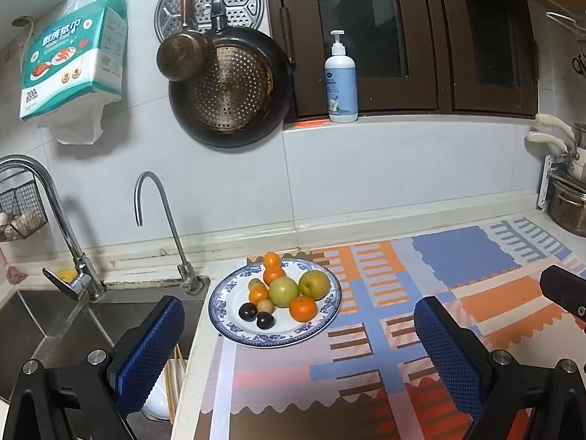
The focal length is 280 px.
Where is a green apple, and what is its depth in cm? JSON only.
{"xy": [313, 282], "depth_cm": 41.6}
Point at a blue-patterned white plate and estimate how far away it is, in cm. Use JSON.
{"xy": [230, 294], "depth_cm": 46.1}
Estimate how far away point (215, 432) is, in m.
0.239
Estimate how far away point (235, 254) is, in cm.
58.3
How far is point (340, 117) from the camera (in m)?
0.508
